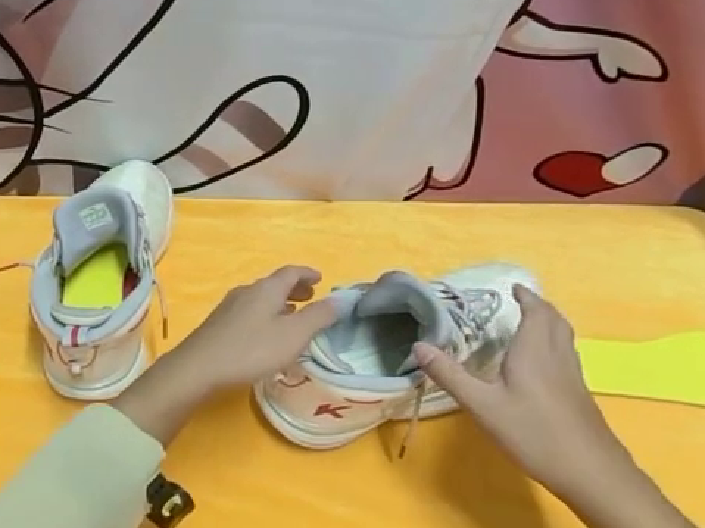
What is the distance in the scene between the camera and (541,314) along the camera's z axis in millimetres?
548

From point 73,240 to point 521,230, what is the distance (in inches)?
18.11

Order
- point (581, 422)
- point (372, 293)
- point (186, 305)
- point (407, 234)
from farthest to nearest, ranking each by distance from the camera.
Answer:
point (407, 234)
point (186, 305)
point (372, 293)
point (581, 422)

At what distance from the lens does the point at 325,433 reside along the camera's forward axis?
581 millimetres

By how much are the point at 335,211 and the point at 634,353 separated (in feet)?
0.958

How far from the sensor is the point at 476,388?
0.502 meters

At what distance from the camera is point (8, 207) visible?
0.672m

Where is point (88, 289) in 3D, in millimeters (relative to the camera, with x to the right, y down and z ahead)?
(-232, 29, 595)

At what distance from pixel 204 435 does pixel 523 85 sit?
44.2 centimetres

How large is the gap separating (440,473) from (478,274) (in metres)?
0.194

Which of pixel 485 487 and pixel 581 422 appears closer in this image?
pixel 581 422

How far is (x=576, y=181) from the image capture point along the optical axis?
2.662ft

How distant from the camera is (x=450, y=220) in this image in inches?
30.61

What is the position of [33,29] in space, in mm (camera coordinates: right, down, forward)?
(-254, -215, 508)

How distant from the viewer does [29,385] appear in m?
0.574

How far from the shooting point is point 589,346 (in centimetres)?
71.5

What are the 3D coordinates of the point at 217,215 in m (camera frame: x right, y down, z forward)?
(-0.140, -0.056, 0.741)

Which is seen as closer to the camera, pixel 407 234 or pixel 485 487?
pixel 485 487

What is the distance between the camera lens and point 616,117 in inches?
28.97

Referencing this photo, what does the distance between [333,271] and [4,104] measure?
14.76 inches

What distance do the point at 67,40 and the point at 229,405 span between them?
1.237 ft

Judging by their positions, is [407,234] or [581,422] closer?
[581,422]

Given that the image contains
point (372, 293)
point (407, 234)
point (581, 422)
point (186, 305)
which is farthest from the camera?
point (407, 234)
